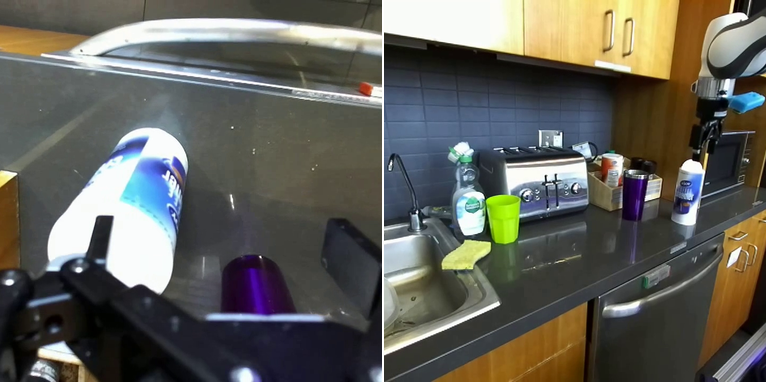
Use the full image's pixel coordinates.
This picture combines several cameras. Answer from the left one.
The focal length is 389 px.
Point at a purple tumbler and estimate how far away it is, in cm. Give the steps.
Position in the image: (257, 286)
Opposite edges: (221, 284), (286, 284)
Size in the image = 286 - 221 = 65 px
Real size: about 6.4 cm
Distance from the camera = focal length * real size / size in the image = 389 * 6.4 / 65 = 38.3 cm
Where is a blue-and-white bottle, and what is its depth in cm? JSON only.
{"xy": [138, 209], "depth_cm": 22.6}
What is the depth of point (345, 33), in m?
0.399
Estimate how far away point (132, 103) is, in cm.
37.7
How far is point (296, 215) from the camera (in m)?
0.394
